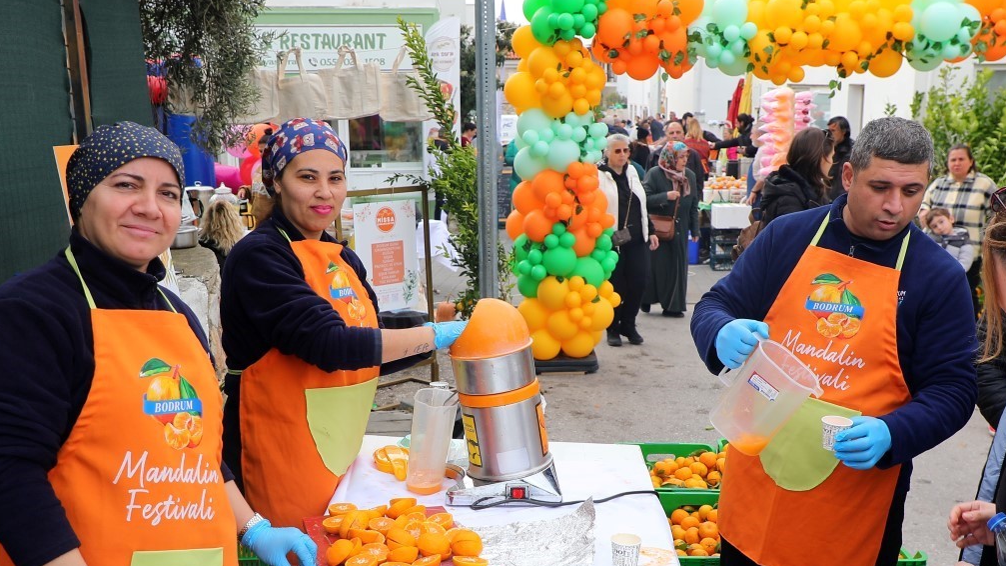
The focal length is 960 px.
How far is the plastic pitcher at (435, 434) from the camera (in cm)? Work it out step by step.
Edge pixels: (439, 386), (422, 495)
Actual size ≈ 34.8 cm
Apparent size = √((439 - 422)² + (495 - 386)²) = 110 px
Distance = focal length × actual size / apparent size = 960 × 34.8 / 110 = 303.7 cm
